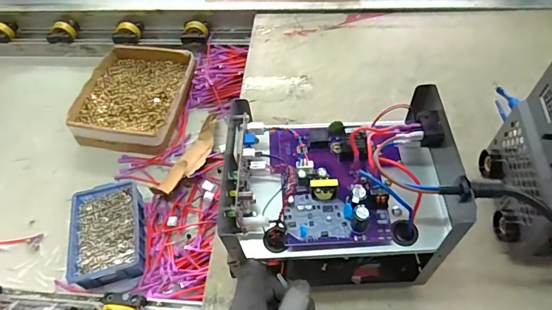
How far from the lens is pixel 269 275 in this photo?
39.2 cm

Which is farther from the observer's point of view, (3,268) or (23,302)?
(3,268)

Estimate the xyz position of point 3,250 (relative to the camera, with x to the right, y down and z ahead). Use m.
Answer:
(-0.431, 0.152, 0.627)

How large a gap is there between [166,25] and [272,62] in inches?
11.03

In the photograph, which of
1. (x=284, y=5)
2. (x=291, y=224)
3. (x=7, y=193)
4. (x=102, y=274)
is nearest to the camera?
(x=291, y=224)

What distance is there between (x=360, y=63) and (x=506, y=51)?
23.4 centimetres

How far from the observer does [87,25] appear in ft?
2.79

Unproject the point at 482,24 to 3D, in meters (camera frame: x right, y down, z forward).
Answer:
(0.369, -0.233, 0.707)

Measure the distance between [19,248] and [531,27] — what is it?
0.94m

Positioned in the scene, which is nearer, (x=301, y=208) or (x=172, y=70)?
(x=301, y=208)

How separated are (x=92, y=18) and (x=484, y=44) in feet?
2.53

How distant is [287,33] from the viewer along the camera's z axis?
74.3cm

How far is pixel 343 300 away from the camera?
18.30 inches

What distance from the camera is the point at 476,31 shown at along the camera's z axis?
2.297 ft

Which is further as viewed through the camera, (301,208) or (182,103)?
(182,103)

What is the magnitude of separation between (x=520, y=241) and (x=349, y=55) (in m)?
0.40

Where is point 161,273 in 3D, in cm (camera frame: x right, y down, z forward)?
(-16.3, 16.9, 56.4)

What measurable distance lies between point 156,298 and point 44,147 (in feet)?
1.29

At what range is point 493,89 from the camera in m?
0.59

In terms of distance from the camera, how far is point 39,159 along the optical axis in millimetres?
718

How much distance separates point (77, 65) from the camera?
2.769 feet

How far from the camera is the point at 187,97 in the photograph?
2.486 ft

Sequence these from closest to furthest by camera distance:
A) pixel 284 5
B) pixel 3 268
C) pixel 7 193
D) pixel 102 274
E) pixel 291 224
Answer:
pixel 291 224 < pixel 102 274 < pixel 3 268 < pixel 7 193 < pixel 284 5
